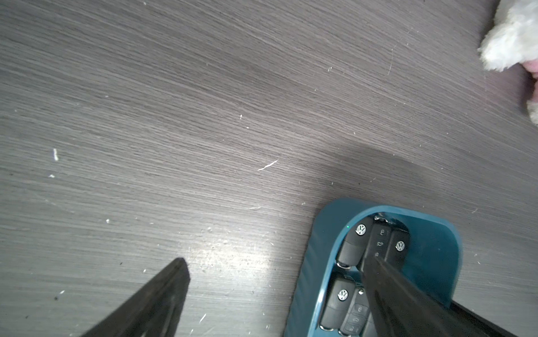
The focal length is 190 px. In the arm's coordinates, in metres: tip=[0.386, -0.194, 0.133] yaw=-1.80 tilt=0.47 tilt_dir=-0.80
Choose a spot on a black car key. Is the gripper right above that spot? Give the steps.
Black car key: pixel (356, 241)
Where the gripper would land: (245, 203)
Offset right in the picture: about 0.125 m
Offset up in the picture: about -0.046 m
Picture right, in the arm's axes = (cos(yaw), sin(yaw)) = (cos(-1.80), sin(-1.80)) = (-0.227, -0.974)
Picture up, in the arm's axes = (-sin(yaw), cos(yaw)) = (0.974, -0.227)
Move = offset right * picture right + offset up * picture up = 0.125 * (-0.227, -0.974) + (-0.046) * (0.974, -0.227) = (-0.073, -0.111) m
New position = tip + move = (0.386, -0.194) + (-0.073, -0.111) = (0.313, -0.305) m
Length of the move = sqrt((-0.073)^2 + (-0.111)^2) = 0.133 m
Lined up (within 0.02 m)? 0.133 >= 0.02, so no
